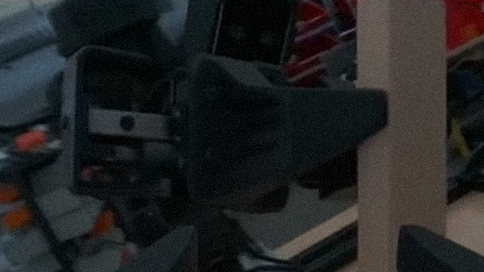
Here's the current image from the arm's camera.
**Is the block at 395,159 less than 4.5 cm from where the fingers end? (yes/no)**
no

